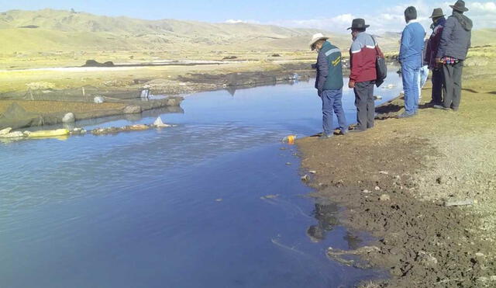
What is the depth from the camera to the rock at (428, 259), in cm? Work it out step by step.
Edge pixels: (416, 254), (437, 263)
Physical size parallel to the image plane ~ 19.7 cm
Size in pixels = sqrt((437 - 416)**2 + (263 - 254)**2) = 23 px
Focal length ~ 420 px
Depth = focal length * physical size / size in pixels = 420 * 19.7 / 23 = 359.7 cm
